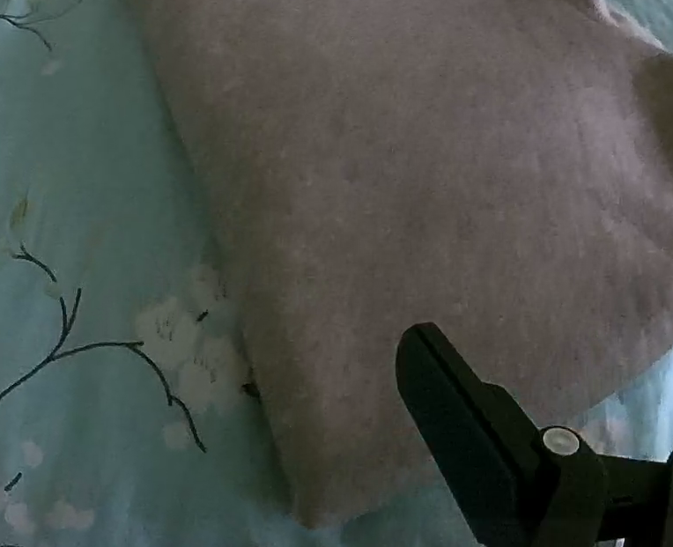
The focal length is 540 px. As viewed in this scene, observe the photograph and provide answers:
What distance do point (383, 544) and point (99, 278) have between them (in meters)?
0.131

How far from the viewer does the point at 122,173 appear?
19.7cm

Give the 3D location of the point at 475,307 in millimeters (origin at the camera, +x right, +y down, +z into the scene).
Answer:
(40, 11, 154)

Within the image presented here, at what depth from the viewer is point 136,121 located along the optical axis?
0.683 feet

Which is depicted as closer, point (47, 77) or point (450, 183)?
point (450, 183)

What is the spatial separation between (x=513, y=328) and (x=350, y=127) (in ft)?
0.267

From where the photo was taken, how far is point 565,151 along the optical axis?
173mm

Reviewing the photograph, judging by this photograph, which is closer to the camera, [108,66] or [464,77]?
[464,77]

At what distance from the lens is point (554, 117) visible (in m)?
0.177

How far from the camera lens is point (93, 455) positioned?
151mm

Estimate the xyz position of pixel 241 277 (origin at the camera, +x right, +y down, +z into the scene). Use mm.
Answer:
(-28, 1, 161)

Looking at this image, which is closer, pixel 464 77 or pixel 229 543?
pixel 229 543

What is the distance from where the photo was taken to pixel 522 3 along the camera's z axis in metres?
0.198

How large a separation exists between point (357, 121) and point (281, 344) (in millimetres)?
75

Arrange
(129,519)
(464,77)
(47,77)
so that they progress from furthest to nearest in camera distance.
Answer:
(47,77), (464,77), (129,519)

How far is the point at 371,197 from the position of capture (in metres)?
0.164

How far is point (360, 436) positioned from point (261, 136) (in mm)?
98

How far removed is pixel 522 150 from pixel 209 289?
4.49 inches

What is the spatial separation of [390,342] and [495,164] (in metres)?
0.066

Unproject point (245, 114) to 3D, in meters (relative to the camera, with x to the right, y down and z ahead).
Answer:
(-0.030, -0.053, 0.175)

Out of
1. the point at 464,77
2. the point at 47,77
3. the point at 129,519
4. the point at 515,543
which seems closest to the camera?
the point at 515,543

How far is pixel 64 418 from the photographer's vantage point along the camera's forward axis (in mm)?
155

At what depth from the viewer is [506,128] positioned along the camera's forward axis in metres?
0.174
